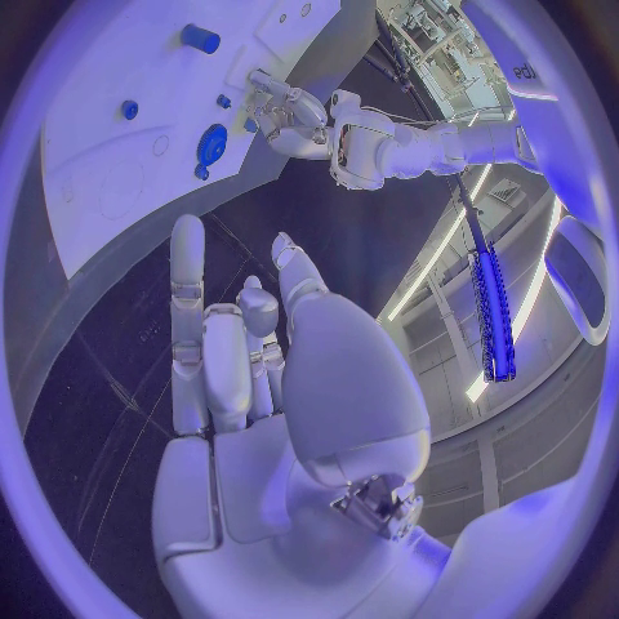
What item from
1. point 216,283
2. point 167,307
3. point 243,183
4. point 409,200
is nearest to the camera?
point 243,183

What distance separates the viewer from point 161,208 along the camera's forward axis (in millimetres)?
205

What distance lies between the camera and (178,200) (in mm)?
237

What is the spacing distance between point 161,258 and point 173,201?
2.176 ft

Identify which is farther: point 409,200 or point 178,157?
point 409,200

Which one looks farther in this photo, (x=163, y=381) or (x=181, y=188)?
(x=163, y=381)

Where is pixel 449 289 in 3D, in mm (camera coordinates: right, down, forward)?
(2492, -267, 2347)

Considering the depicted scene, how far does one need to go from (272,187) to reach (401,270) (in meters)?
1.074

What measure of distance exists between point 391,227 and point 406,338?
207.1 cm

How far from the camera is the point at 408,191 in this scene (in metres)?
1.006

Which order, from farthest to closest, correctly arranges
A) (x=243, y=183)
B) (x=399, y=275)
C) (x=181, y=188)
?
(x=399, y=275)
(x=243, y=183)
(x=181, y=188)

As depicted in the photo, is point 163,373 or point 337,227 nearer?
point 163,373

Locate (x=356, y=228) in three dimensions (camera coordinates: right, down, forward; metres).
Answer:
(0.354, -0.429, 1.084)

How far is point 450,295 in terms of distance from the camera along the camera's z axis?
7.594ft

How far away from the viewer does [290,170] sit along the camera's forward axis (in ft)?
2.778

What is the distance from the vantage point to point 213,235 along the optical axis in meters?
0.865

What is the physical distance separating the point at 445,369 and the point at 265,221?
2986 millimetres

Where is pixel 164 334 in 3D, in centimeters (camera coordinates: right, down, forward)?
(-59.3, 8.8, 59.7)

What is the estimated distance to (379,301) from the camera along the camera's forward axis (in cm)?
134.4

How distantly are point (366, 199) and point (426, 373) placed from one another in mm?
2497

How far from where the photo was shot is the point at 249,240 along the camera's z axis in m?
1.014

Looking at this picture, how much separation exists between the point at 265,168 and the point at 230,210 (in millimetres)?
489

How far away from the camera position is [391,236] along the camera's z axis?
1133mm
